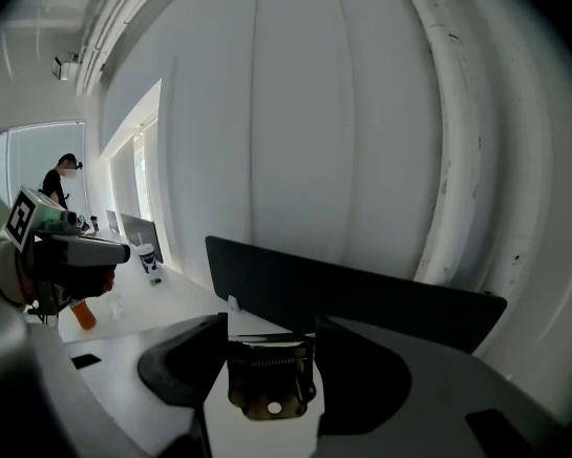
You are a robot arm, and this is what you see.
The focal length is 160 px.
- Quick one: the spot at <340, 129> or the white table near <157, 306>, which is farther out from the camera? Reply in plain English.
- Between the white table near <157, 306> and the spot at <340, 129>, the more distant from the lens is the white table near <157, 306>.
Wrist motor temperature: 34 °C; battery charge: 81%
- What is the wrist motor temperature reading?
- The wrist motor temperature is 34 °C.
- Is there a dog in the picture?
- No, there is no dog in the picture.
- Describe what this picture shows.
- A wide-angle view from a gripper shows a long dark panel in front of a pale wall, with a white table, a second gripper-like device and a person in dark clothing off to the left.
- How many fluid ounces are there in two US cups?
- There are 16 US fluid ounces in two US cups.
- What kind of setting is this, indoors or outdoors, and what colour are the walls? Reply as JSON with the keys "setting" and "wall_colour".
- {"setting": "indoors", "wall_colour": "pale grey or white"}
